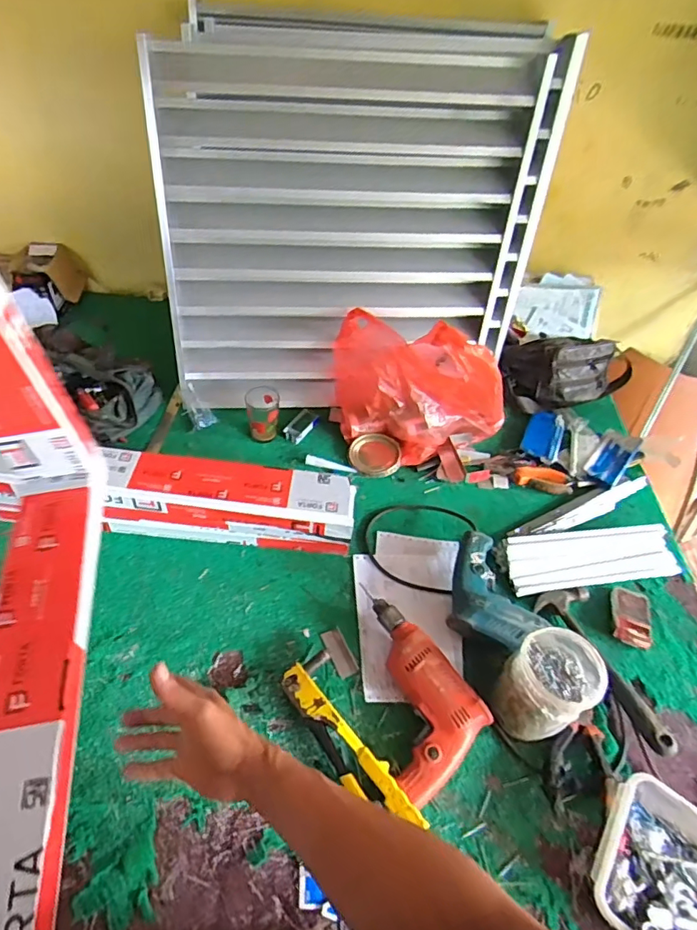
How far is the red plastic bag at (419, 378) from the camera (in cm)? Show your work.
Opposite edges: (334, 386), (503, 386)
Actual size ≈ 31.1 cm
Size in pixels = 503 − 334 = 169 px
Focal length ≈ 540 px
Distance from the camera = focal length × actual size / size in pixels = 540 × 31.1 / 169 = 99.4 cm
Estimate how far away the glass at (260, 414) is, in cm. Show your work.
Opposite edges: (262, 386), (262, 442)
Actual size ≈ 11.1 cm
Size in pixels = 442 − 386 = 56 px
Distance from the camera = focal length × actual size / size in pixels = 540 × 11.1 / 56 = 107.0 cm
